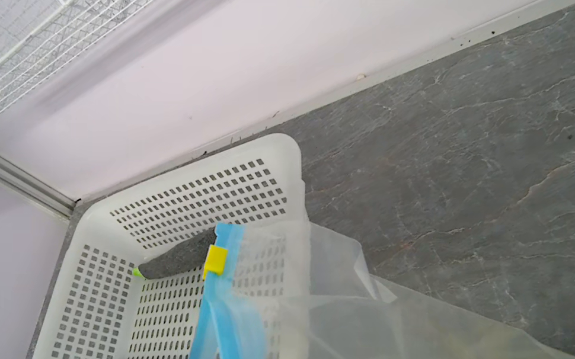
**what depth is the spot at x=472, y=323 at
Give it in meters.**
0.334 m

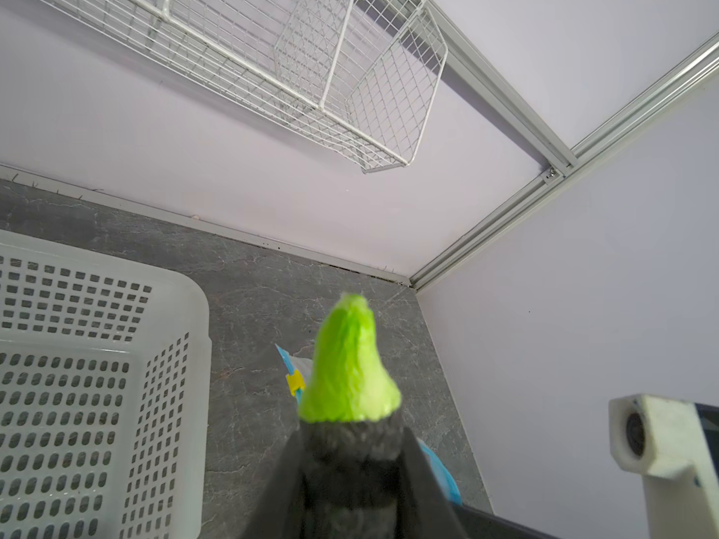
**what depth is the spot at x=256, y=217 at
Give it in meters.**
0.553 m

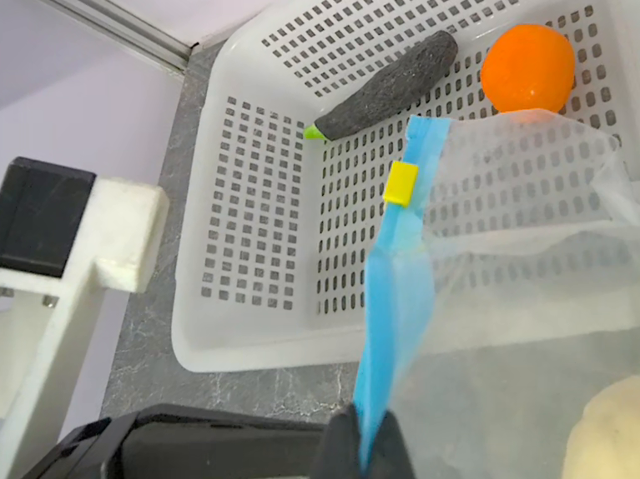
**what depth is the spot at x=345, y=36 at
Give it in meters.**
0.451 m

